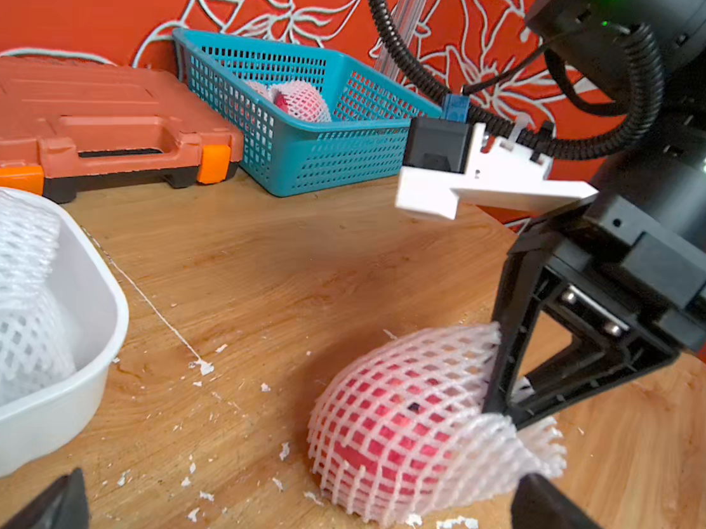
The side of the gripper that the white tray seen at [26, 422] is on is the left.
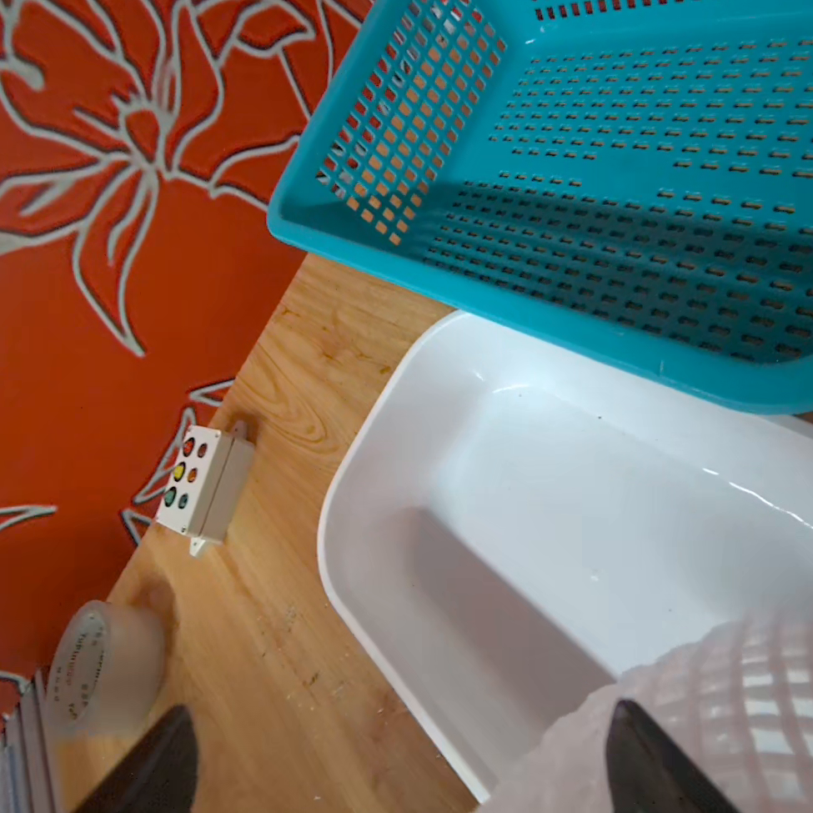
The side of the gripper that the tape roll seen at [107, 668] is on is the left.
